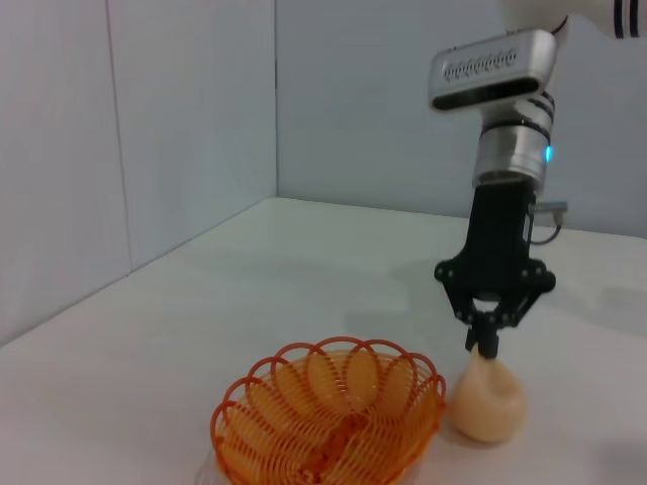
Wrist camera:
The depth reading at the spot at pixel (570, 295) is 70 cm.
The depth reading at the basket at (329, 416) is 43 cm.
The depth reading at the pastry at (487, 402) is 42 cm.
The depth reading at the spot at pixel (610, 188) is 90 cm.
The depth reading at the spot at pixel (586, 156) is 89 cm.
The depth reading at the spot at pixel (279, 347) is 56 cm.
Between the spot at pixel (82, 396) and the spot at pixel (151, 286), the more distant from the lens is the spot at pixel (151, 286).
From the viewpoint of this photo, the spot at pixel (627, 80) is 84 cm away.
